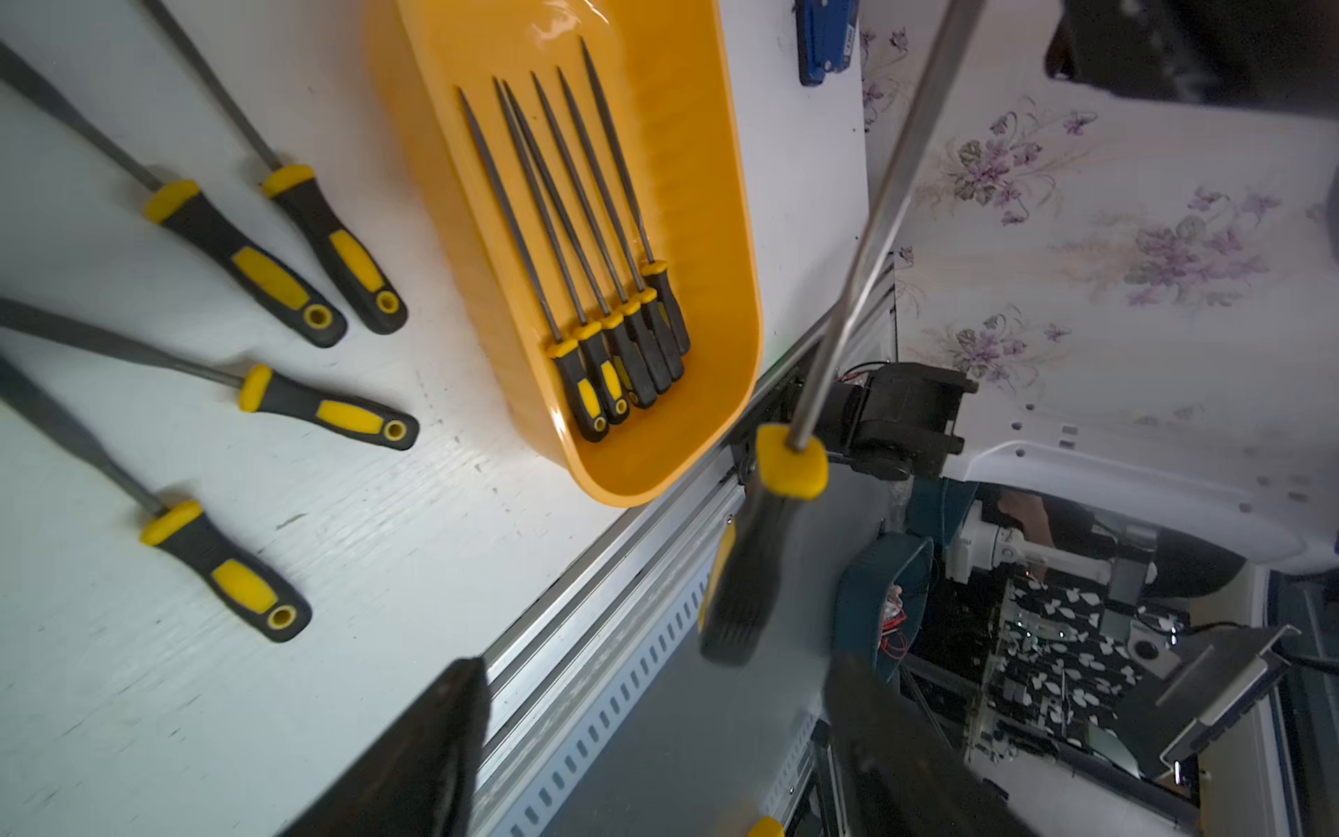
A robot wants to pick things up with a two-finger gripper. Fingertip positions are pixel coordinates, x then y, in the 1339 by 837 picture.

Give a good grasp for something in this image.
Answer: [[177, 614], [286, 530]]

